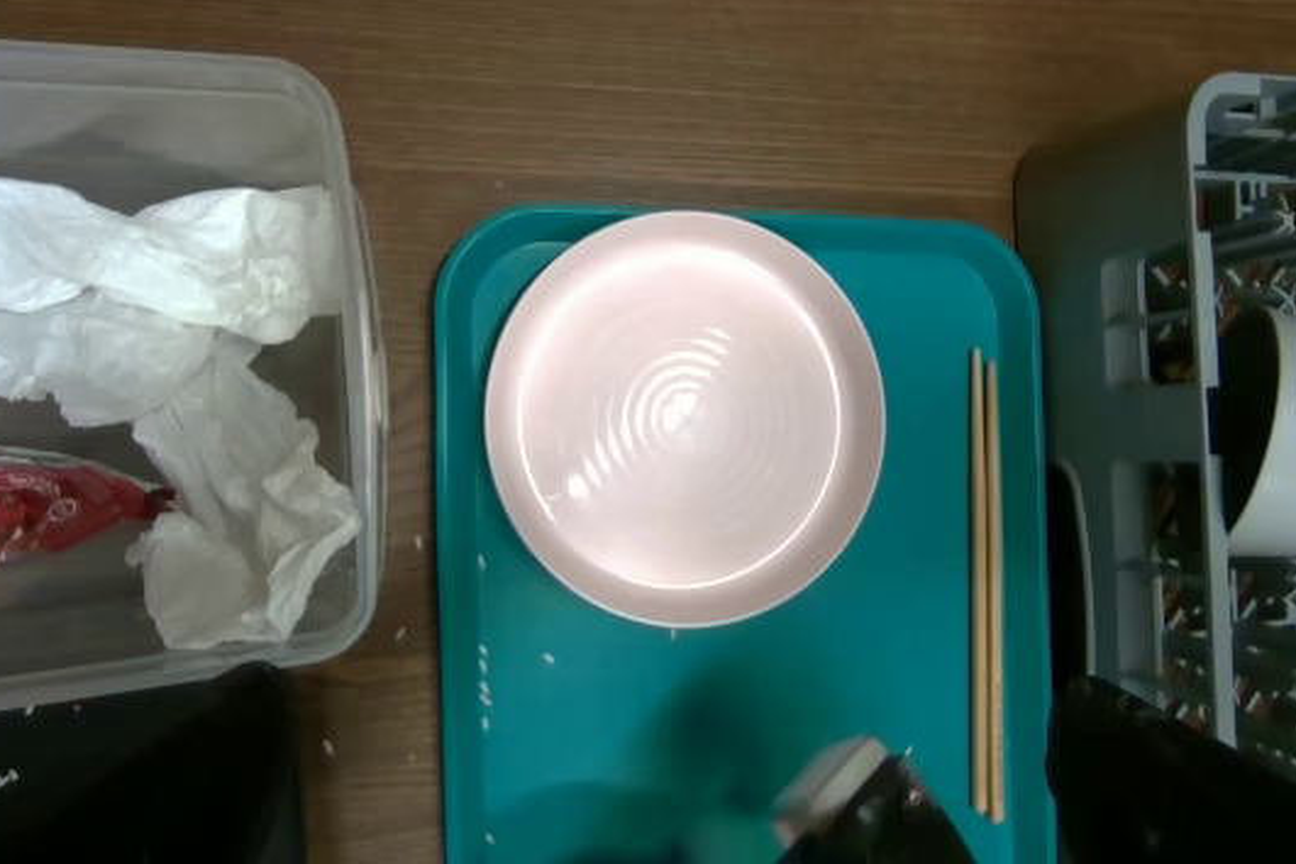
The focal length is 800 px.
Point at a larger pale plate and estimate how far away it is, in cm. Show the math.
Pixel: (684, 384)
Edges: (685, 213), (685, 626)
Size in pixels = 626 - 213 = 413 px
Real size ~ 18.8 cm
Depth = focal length * real size / size in pixels = 800 * 18.8 / 413 = 36.4 cm
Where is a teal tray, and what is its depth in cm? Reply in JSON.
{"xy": [630, 752], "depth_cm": 36.8}
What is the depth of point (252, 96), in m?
0.24
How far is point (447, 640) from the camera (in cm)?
34.4
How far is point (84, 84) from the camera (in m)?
0.23
